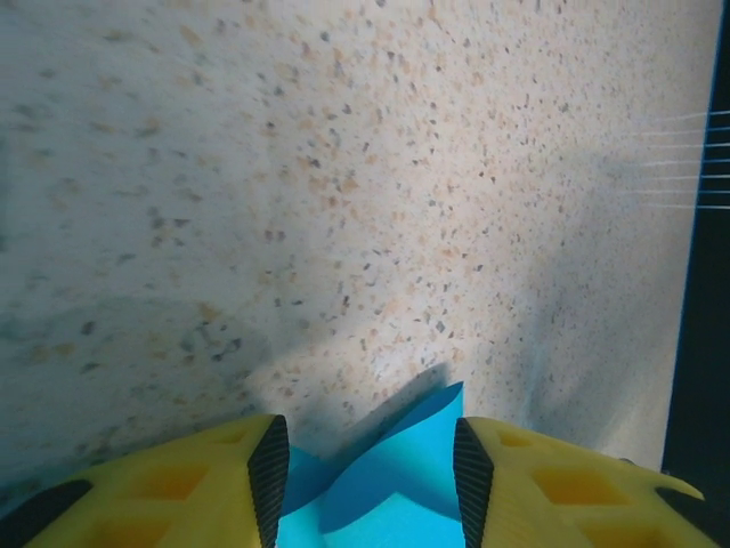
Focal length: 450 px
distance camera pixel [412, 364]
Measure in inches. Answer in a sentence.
The camera is separated from pixel [412, 364] by 5.3 inches.
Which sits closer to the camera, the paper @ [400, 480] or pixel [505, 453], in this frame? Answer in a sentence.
Between pixel [505, 453] and the paper @ [400, 480], the nearer to the camera turns out to be pixel [505, 453].
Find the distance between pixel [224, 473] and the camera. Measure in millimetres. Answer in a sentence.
The range from the camera to pixel [224, 473] is 66 millimetres.
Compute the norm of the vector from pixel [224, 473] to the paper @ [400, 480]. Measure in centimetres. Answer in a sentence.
The Euclidean distance from pixel [224, 473] to the paper @ [400, 480] measures 7.0 centimetres.
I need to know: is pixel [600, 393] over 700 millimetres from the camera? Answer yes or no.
No.
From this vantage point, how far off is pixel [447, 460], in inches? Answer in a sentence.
From the viewpoint of this photo, pixel [447, 460] is 5.4 inches away.
